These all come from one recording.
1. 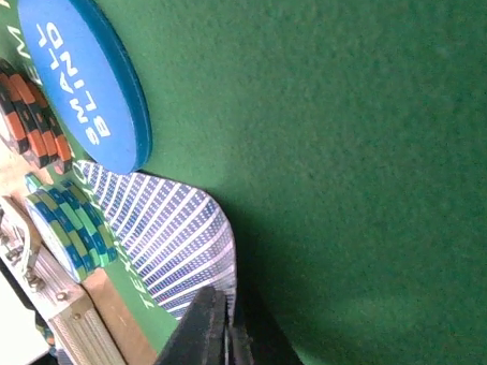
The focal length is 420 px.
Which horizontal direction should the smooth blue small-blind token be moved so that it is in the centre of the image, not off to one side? Right
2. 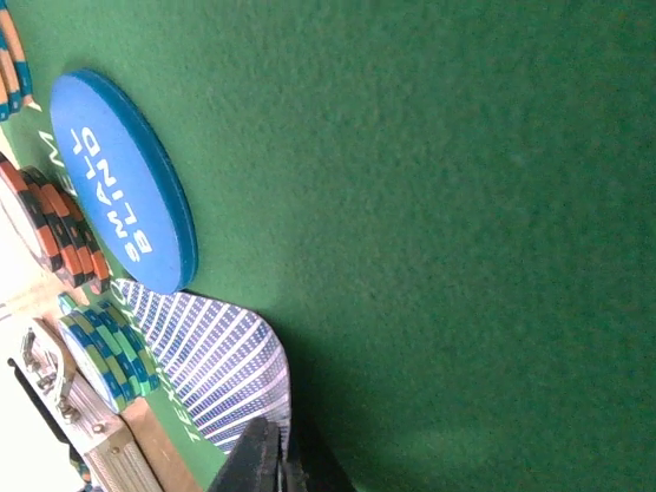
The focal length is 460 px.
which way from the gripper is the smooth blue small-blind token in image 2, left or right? Left
